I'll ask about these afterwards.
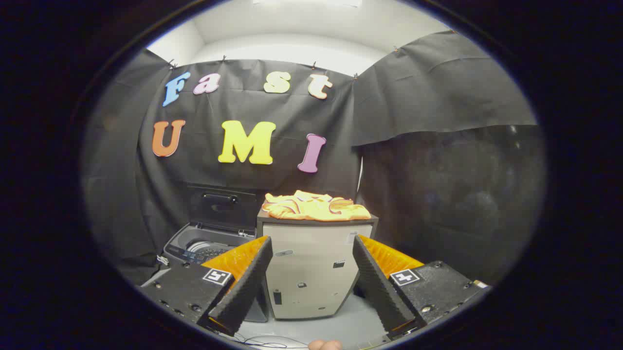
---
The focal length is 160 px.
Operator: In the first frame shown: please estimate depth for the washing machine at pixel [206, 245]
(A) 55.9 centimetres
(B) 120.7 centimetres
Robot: (A) 55.9 centimetres
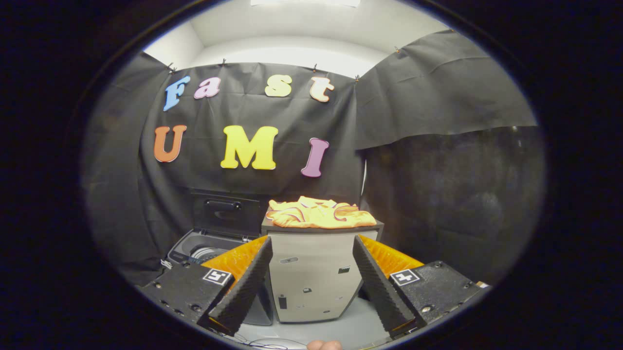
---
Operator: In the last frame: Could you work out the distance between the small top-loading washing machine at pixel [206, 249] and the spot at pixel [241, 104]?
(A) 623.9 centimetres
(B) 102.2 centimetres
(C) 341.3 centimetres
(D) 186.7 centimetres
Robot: (B) 102.2 centimetres
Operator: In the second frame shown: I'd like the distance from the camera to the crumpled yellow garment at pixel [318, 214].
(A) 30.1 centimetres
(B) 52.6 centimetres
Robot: (B) 52.6 centimetres
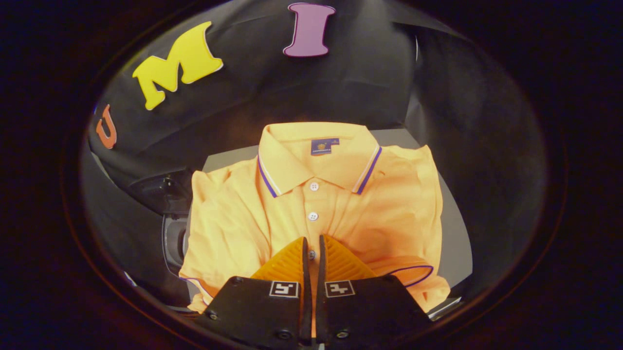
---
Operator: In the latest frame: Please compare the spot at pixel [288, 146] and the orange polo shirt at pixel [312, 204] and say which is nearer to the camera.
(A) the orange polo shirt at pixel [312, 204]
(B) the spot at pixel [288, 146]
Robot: (A) the orange polo shirt at pixel [312, 204]
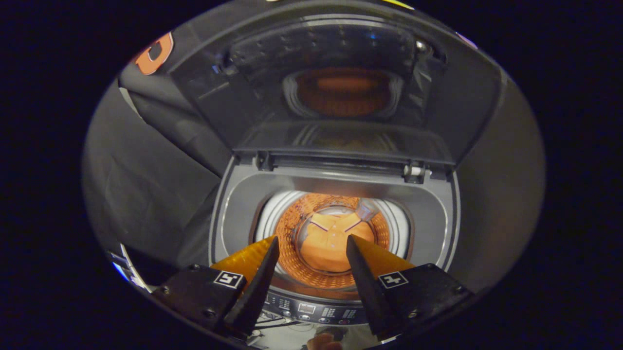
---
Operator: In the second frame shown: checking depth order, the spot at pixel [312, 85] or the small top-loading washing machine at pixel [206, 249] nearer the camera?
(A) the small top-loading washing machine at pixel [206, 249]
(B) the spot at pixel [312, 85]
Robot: (A) the small top-loading washing machine at pixel [206, 249]
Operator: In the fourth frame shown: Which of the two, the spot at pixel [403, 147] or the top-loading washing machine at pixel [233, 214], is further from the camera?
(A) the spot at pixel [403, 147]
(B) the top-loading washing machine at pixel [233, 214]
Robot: (B) the top-loading washing machine at pixel [233, 214]
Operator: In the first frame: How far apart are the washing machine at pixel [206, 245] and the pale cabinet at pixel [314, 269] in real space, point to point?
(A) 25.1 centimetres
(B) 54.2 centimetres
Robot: (B) 54.2 centimetres
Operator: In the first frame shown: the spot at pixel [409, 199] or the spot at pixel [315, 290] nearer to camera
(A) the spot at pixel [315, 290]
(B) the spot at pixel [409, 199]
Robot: (A) the spot at pixel [315, 290]
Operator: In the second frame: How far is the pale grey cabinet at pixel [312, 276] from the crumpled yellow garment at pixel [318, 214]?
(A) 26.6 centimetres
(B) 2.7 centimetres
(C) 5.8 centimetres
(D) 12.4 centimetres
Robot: (A) 26.6 centimetres
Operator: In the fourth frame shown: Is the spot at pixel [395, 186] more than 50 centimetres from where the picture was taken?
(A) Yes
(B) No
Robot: (B) No
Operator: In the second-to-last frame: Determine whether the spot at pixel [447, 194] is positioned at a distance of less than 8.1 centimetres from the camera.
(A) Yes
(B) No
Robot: (B) No
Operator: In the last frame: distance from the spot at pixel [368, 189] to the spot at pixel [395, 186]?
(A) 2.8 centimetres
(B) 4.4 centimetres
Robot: (B) 4.4 centimetres
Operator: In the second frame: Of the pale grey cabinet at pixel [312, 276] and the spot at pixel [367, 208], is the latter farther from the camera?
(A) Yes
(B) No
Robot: (A) Yes
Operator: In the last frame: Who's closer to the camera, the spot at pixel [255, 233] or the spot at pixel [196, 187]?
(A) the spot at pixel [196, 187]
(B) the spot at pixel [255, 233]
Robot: (B) the spot at pixel [255, 233]
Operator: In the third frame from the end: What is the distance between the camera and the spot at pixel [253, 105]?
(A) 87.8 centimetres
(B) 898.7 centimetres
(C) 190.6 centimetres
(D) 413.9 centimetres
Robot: (A) 87.8 centimetres
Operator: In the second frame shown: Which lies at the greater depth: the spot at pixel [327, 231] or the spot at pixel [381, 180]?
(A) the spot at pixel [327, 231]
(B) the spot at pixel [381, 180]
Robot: (B) the spot at pixel [381, 180]
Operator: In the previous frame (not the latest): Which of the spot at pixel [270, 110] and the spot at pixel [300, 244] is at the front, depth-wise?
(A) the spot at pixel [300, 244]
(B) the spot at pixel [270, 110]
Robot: (A) the spot at pixel [300, 244]
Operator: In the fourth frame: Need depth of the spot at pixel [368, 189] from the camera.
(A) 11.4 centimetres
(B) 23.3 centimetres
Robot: (B) 23.3 centimetres
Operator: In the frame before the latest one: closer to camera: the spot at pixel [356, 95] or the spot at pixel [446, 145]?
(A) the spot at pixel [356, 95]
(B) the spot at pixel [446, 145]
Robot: (B) the spot at pixel [446, 145]
